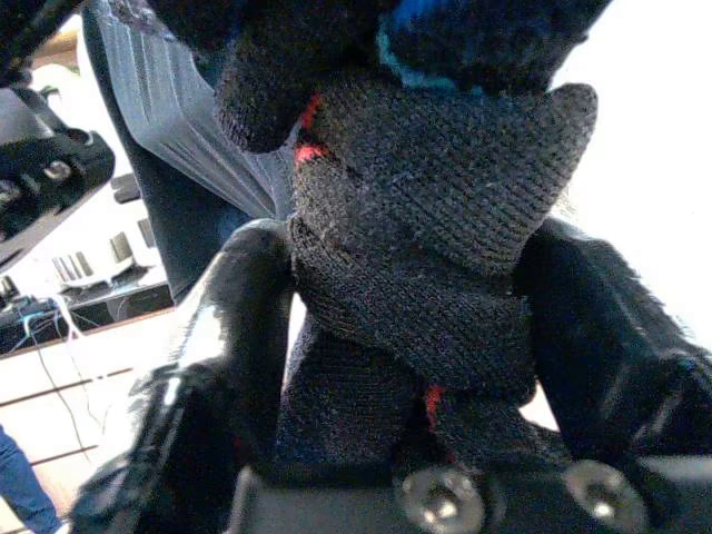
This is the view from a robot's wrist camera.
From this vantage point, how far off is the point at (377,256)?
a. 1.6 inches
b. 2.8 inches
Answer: b
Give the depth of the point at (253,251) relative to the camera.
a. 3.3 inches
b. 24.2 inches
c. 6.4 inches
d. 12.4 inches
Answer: a
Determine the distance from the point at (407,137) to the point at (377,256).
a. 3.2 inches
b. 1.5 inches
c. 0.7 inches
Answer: c
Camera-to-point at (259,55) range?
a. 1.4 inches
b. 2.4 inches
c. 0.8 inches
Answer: b
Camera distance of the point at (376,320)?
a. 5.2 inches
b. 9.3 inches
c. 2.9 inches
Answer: c
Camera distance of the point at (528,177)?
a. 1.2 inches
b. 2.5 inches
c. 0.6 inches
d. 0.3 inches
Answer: b
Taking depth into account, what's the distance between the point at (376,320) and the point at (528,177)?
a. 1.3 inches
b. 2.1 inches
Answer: a
